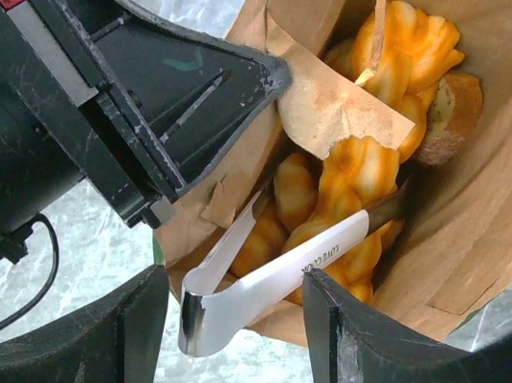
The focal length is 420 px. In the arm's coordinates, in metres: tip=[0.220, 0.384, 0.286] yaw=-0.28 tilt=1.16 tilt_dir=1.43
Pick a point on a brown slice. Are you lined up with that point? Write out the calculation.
Brown slice: pixel (454, 109)
Going straight down, the gripper lands at: (241, 282)
Gap right in the image: about 0.104 m
Gap up in the image: about 0.124 m
Image right, in the arm's axes = (cos(yaw), sin(yaw)) = (cos(-0.28), sin(-0.28)) = (0.961, -0.276)
Image up, in the arm's axes = (-sin(yaw), cos(yaw)) = (0.276, 0.961)
Move = gap right * image right + gap up * image up = 0.104 * (0.961, -0.276) + 0.124 * (0.276, 0.961) = (0.134, 0.090) m
Goal = tip + move = (0.220, 0.384) + (0.134, 0.090) = (0.354, 0.474) m
Length of the move = sqrt(0.134^2 + 0.090^2) = 0.161 m
Lined up (within 0.02 m)? 0.161 >= 0.02, so no
